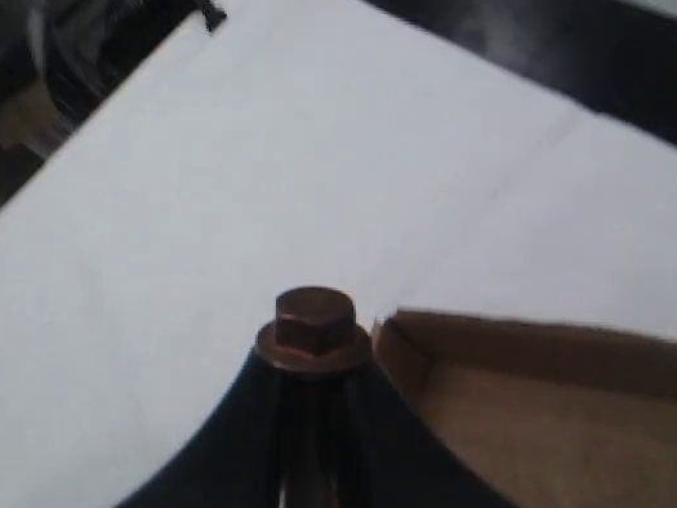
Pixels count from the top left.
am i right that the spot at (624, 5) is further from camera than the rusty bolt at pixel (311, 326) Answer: Yes.
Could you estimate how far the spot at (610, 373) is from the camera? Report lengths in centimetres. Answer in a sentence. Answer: The camera is separated from the spot at (610, 373) by 25.8 centimeters.
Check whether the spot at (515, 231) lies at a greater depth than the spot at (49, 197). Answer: No.
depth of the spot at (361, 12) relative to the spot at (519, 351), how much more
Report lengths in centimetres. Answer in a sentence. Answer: Behind the spot at (519, 351), at a greater camera distance, sits the spot at (361, 12), by 20.1 centimeters.
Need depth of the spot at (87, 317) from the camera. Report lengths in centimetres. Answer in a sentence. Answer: The spot at (87, 317) appears at a camera distance of 47.3 centimeters.
